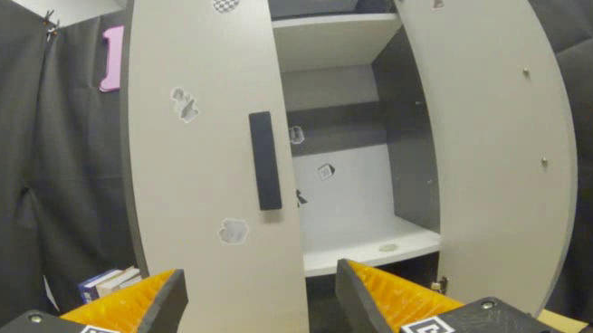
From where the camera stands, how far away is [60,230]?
2.804 ft

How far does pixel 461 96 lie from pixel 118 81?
1.143 m

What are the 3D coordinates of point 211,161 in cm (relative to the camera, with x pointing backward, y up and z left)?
(-41.8, 0.7, 12.6)

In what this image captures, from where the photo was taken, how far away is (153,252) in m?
0.420

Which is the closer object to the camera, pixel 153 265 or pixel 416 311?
pixel 416 311

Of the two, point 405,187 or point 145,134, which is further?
point 405,187

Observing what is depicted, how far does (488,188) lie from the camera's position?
312 mm

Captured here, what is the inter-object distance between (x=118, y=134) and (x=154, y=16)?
27.35 inches

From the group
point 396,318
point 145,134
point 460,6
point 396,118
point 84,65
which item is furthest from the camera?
point 84,65

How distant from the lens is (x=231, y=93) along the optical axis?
417mm

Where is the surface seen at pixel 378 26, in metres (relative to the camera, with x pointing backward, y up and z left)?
(-0.471, 0.289, -0.166)

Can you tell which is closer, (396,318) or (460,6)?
(396,318)

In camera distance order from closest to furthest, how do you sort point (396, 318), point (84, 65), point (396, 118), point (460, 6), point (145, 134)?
point (396, 318), point (460, 6), point (145, 134), point (396, 118), point (84, 65)

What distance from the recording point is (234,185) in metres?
0.421

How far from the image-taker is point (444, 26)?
1.048ft

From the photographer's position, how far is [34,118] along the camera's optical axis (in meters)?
0.828

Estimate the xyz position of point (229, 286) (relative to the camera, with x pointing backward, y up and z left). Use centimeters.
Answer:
(-42.4, -22.3, 9.9)

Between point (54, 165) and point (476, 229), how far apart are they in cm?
130.5

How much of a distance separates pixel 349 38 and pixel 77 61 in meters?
1.134

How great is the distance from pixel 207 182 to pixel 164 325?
1.085 feet

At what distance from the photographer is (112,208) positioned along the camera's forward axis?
0.930m

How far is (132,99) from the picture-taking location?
41.3 centimetres

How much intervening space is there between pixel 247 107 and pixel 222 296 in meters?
0.350
